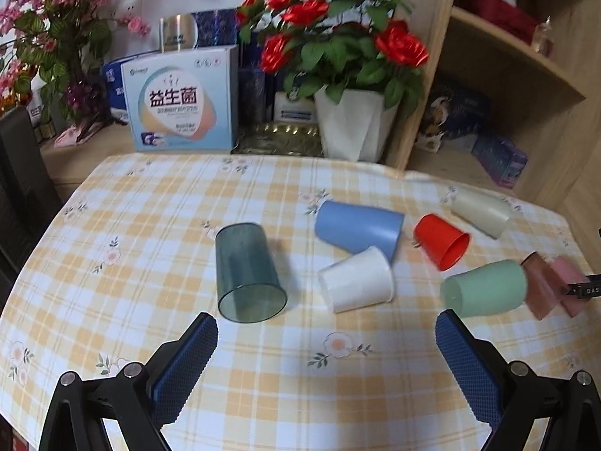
which one is more distant the boxed product at (181, 97) or the white cup at (359, 281)
The boxed product.
Measure the width of the white cup at (359, 281) from the image. Answer in m. No need to be exact.
About 0.07 m.
How far into the scene is the green cup at (491, 289), counting from the camera in m? No need to be exact.
About 0.28 m.
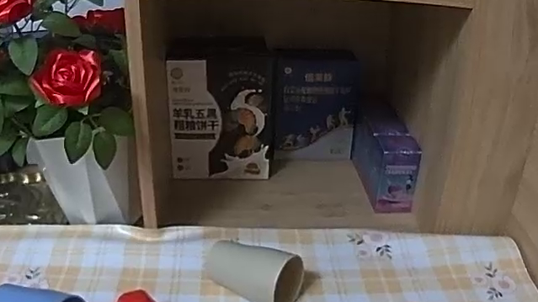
Measure the width of the beige cup at (260, 273) from the image. Answer in m. No need to be exact.
About 0.06 m.
How far into the scene is the beige cup at (260, 273), counting from the camera in m? No need to be exact.
About 0.58 m.
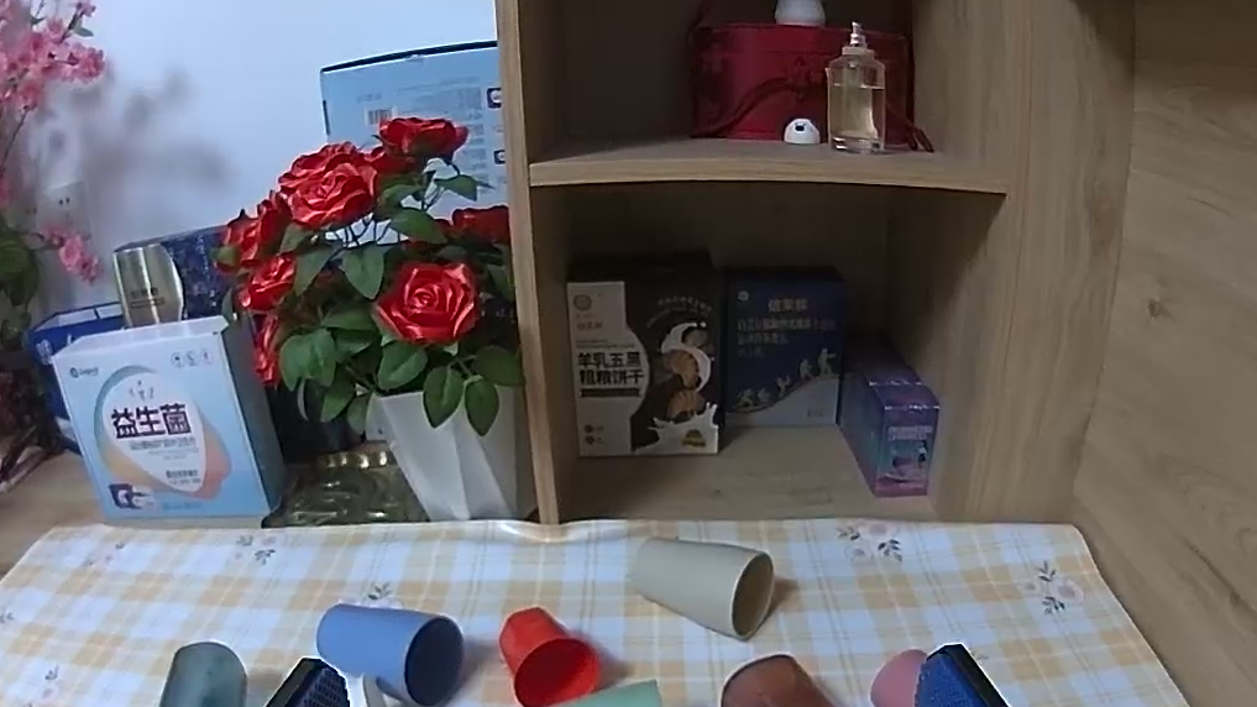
How far into the scene is the beige cup at (716, 584), counting from the camera in m? No need to be exact.
About 0.59 m.
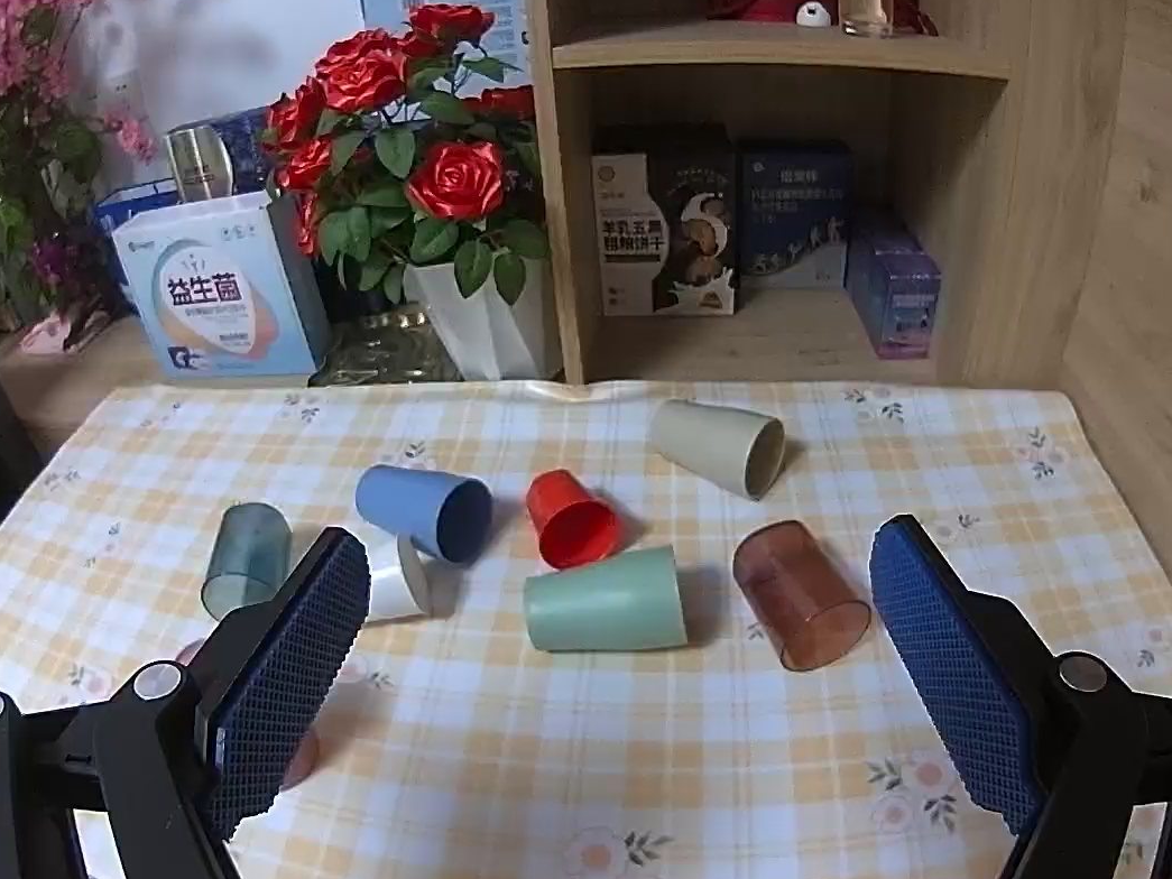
How far into the scene is the beige cup at (727, 446), counting from the camera in m? No need to be exact.
About 0.57 m.
